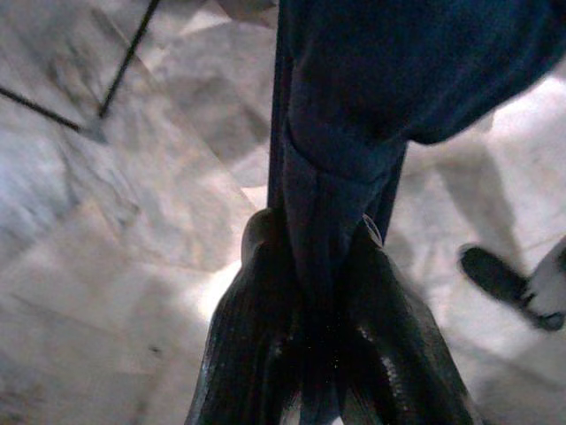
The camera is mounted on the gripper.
Of the spot at pixel (210, 64) and the bunched navy cloth seen at (327, 220), the camera is closer to the bunched navy cloth seen at (327, 220).
Of the spot at pixel (432, 257) and the spot at pixel (88, 53), the camera is closer to the spot at pixel (432, 257).
Of the spot at pixel (198, 291) and the spot at pixel (115, 73), the camera is closer to the spot at pixel (198, 291).
The distance between the lens and the spot at pixel (105, 141) is 88.1 cm.
From the look of it, the spot at pixel (187, 34) is 89.9 cm from the camera.
The Euclidean distance from the bunched navy cloth seen at (327, 220) to the spot at pixel (88, 53) measures 111.5 cm.
